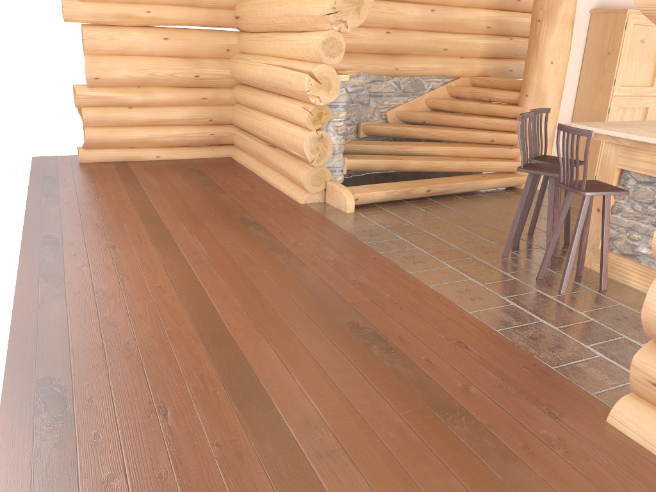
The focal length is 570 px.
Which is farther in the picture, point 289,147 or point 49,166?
point 49,166

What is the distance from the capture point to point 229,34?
8897 millimetres

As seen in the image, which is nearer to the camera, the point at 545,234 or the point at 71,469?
the point at 71,469

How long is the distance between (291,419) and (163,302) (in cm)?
168

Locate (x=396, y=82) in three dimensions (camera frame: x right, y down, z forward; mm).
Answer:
(1012, -2395, 8346)

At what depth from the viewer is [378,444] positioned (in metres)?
2.79

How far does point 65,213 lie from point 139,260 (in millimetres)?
1776

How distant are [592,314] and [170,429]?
10.4 feet

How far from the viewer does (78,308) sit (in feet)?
13.3

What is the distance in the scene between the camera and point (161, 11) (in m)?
8.35

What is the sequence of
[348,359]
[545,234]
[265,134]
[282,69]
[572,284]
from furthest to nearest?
[265,134], [282,69], [545,234], [572,284], [348,359]

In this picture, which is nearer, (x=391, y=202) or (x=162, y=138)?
(x=391, y=202)

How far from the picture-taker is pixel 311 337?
3771mm

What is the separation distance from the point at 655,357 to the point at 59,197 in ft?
20.6

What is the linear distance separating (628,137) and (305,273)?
2831mm

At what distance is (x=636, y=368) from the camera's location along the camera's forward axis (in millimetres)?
2941

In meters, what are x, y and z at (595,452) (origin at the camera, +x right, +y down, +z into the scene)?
(1.32, 1.02, 2.80)

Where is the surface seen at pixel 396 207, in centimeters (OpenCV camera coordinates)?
(83, -47, 691)

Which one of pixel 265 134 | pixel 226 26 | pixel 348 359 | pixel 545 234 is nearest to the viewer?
pixel 348 359

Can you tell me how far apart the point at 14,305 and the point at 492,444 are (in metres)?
3.34

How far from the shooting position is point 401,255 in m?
5.33

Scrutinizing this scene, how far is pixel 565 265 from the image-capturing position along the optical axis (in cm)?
458

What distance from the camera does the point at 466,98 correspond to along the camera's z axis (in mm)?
8651
